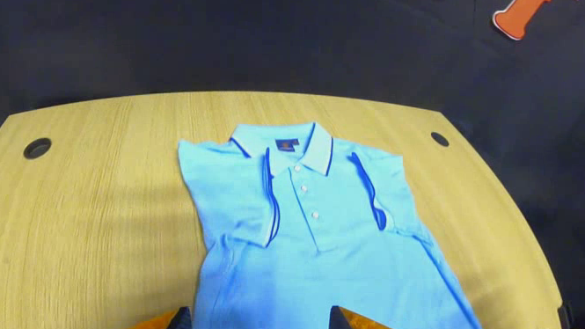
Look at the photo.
Input: Give me the range from the camera to the wooden table @ (69, 237). Use a full sentence.
Output: The distance between the lens and the wooden table @ (69, 237) is 25.0 centimetres.
Input: How far apart are the shirt @ (306, 272) and the wooden table @ (69, 237) in real space, point to point? Use a full sentence.
Output: Between the shirt @ (306, 272) and the wooden table @ (69, 237), the distance is 29.3 centimetres.
Input: which one is more distant the spot at (398, 211) or the shirt @ (306, 272)
Use a full sentence.
Output: Of the spot at (398, 211) and the shirt @ (306, 272), the one farther from the camera is the spot at (398, 211).
Input: Please determine whether the spot at (330, 259) is closer to the camera than the spot at (494, 177). Reply YES or NO.
Output: YES
Input: depth of the spot at (464, 277)
Tell me briefly.
Output: The spot at (464, 277) sits 34.5 centimetres from the camera.
Input: So how far away from us is the spot at (164, 251) in this picture? Use a full sentence.
Output: The spot at (164, 251) lies at roughly 27.7 centimetres from the camera.
